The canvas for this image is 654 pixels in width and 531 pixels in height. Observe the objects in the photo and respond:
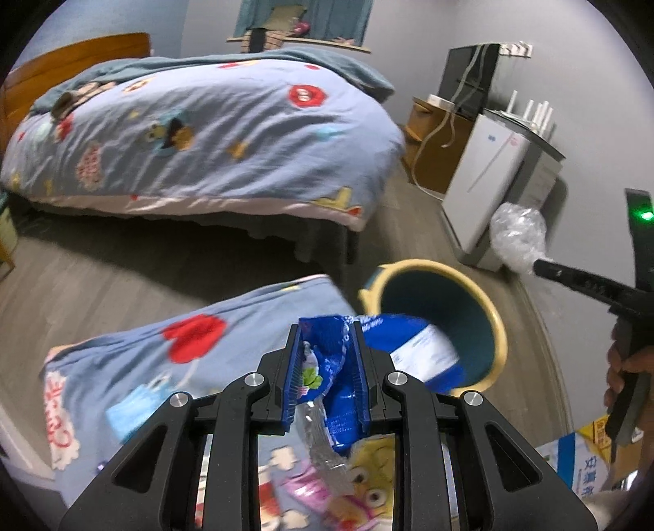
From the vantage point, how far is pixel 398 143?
0.405 meters

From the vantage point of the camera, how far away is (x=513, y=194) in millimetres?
673

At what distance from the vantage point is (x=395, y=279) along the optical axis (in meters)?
0.420

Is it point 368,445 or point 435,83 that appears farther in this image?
point 435,83

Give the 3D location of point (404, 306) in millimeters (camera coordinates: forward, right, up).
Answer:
(493, 156, -75)

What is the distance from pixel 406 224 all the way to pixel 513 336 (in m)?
0.639

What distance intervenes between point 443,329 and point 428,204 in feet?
3.061

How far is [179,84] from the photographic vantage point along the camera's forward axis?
1.320 feet

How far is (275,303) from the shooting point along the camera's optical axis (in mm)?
355

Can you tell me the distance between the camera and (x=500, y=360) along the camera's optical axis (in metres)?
0.314

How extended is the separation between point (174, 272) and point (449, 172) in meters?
1.427

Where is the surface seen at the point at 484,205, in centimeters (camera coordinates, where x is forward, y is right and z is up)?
(78.3, 58.2, 24.1)

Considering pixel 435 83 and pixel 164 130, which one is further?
pixel 435 83

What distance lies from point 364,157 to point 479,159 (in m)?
0.760

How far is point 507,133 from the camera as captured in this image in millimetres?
617

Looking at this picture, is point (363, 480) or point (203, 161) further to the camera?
point (203, 161)

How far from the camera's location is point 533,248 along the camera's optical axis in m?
0.204
